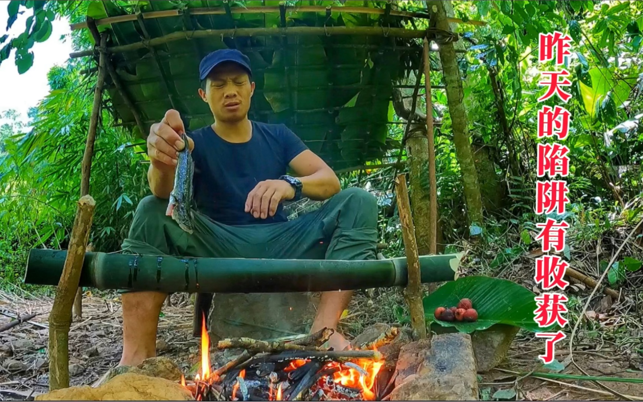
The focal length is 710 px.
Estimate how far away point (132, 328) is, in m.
2.197
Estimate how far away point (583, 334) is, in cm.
271.4
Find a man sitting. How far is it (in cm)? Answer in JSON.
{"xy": [241, 201], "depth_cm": 246.5}
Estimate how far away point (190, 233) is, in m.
2.314
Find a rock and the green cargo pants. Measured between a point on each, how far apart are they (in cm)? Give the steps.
Rock: at (123, 390), depth ≈ 178.2 cm
Green cargo pants: at (262, 240), depth ≈ 239.7 cm
Difference in the image plane ≈ 45.3 cm
Depth difference = 239.7 - 178.2 = 61.5 cm
Straight-line distance = sqrt(difference in the image plane^2 + depth difference^2) = sqrt(45.3^2 + 61.5^2) = 76.4 cm
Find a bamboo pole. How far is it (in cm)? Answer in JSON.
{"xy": [266, 9], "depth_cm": 260.2}
